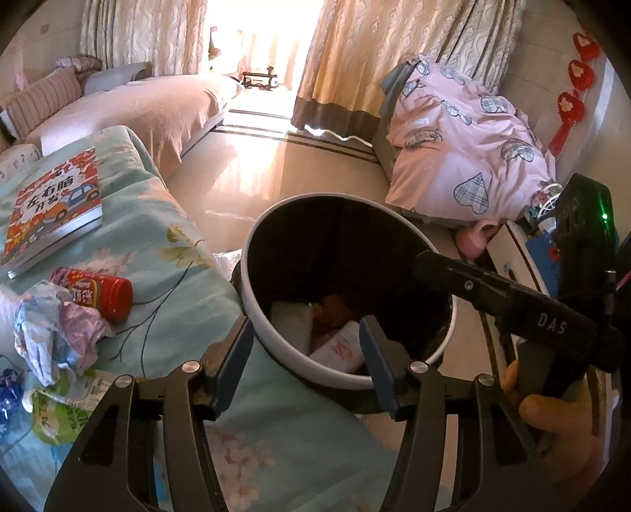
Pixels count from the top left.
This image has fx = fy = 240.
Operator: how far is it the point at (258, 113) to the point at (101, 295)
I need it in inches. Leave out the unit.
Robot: 82.3
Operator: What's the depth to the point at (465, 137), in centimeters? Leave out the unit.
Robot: 87.8
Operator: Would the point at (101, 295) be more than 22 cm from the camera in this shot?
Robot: No.
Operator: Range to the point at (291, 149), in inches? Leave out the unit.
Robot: 55.6
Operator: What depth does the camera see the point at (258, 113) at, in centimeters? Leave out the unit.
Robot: 178.3
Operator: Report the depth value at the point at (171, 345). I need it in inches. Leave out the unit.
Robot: 5.9
